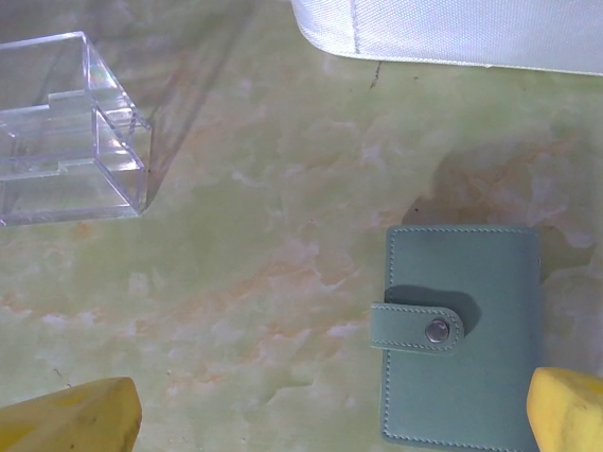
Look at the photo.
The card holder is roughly 8 cm across.
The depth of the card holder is 19 cm.
